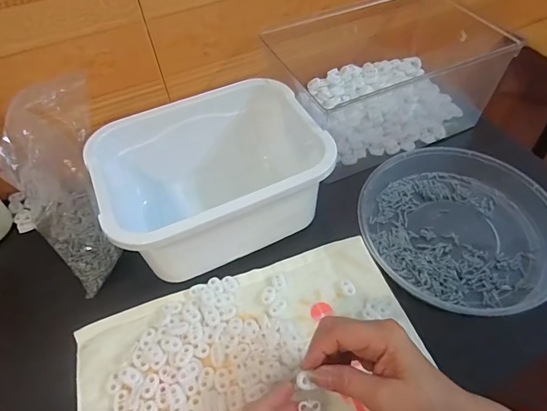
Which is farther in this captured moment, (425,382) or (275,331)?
(275,331)

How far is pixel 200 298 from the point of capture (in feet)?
1.525

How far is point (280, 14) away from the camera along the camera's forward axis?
0.592m

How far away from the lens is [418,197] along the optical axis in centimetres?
54.3

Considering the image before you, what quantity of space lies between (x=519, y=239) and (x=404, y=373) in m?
0.292

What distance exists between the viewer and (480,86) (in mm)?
600

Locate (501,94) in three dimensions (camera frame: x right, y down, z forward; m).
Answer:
(0.723, -0.352, 1.259)

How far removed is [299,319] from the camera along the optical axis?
0.447 m

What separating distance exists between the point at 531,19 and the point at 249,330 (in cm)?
94.4

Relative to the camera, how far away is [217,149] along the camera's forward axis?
1.880 feet

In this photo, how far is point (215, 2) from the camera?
1.753ft

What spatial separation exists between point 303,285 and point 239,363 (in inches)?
4.29

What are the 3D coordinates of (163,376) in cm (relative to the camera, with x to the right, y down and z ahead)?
(-10.8, 16.9, 41.8)

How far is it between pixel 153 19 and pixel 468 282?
495mm

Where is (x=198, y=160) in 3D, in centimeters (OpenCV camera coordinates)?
(-10.3, -6.3, 56.9)

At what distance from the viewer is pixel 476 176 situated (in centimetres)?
55.3

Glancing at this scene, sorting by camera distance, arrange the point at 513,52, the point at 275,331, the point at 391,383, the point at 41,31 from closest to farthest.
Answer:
the point at 391,383
the point at 275,331
the point at 41,31
the point at 513,52

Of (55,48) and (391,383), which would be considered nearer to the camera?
(391,383)

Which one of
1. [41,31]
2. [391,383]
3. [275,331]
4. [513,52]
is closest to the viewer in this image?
[391,383]

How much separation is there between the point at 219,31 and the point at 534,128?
1135 millimetres

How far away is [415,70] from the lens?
681 mm

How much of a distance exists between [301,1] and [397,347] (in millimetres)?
498

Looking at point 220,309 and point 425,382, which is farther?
point 220,309
